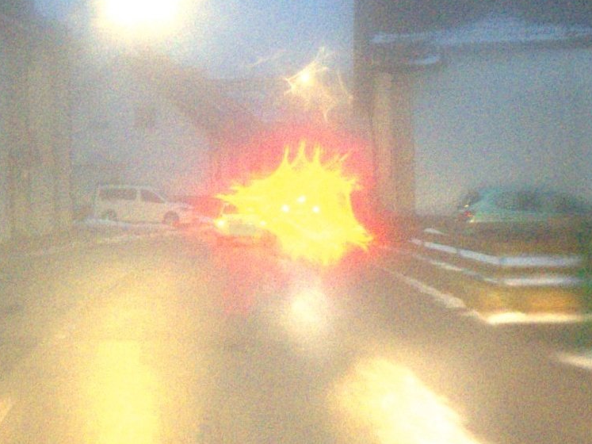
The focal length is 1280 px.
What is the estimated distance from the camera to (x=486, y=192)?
27.0 m

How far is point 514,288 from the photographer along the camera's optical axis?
14.1 metres

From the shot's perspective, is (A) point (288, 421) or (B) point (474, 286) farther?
(B) point (474, 286)

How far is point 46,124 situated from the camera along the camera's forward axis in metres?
40.9

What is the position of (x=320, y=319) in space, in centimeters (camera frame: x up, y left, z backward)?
(-106, -27, -1487)

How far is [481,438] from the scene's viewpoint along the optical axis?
7810 mm

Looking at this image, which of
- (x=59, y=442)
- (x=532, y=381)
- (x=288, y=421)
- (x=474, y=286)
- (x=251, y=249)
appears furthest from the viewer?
(x=251, y=249)

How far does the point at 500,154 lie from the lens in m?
31.6

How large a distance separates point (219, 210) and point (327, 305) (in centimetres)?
2287

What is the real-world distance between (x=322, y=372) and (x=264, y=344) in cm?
213

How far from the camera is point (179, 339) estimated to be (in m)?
13.0

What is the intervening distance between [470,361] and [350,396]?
7.36 feet

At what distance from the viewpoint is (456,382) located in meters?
10.1

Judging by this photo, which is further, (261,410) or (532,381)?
(532,381)

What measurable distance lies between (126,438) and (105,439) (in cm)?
13

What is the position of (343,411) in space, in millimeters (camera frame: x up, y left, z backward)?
(-1281, -327, -9274)

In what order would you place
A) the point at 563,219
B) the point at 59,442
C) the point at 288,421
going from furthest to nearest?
the point at 563,219
the point at 288,421
the point at 59,442

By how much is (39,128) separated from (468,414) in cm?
3264

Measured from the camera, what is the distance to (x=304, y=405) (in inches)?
371

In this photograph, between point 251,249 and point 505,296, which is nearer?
point 505,296

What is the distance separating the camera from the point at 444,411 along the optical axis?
833cm

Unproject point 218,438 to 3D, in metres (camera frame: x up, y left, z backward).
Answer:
(-1.27, 0.48, -7.93)

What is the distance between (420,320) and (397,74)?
690 inches
